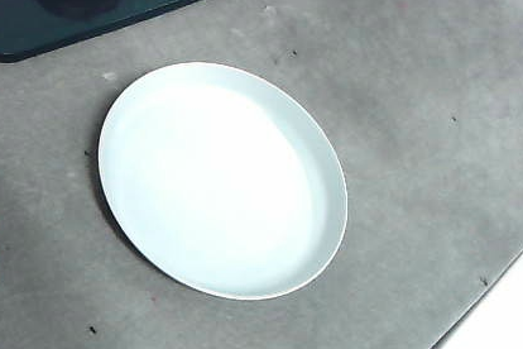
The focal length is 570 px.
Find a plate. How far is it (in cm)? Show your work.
Location: (224, 186)
Edge pixels: (129, 86), (317, 275)
Apparent span = √((317 − 129)² + (275 − 86)²) = 267 px
Actual span ≈ 18.9 cm
Distance from the camera = focal length × actual span ÷ apparent span = 570 × 18.9 ÷ 267 = 40.3 cm
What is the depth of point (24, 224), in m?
0.357
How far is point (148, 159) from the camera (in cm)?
40.2
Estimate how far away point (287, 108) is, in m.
0.452
